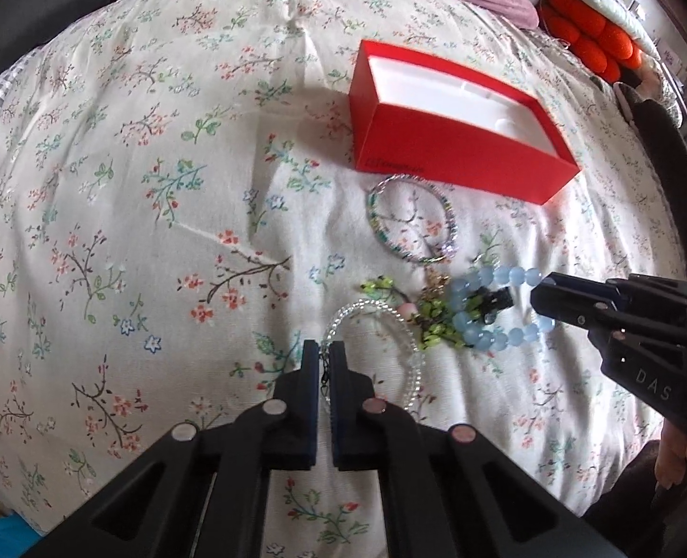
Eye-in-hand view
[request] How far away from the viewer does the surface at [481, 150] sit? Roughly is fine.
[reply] Around 6in
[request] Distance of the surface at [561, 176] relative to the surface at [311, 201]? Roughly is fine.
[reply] Around 8in
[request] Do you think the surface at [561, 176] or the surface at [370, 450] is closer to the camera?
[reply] The surface at [370, 450]
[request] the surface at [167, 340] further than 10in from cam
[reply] No
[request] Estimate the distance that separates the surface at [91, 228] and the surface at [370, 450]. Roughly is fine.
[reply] Around 8in
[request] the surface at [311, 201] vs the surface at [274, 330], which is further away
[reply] The surface at [311, 201]
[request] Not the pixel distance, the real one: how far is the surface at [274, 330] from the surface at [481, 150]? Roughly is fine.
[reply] Around 6in
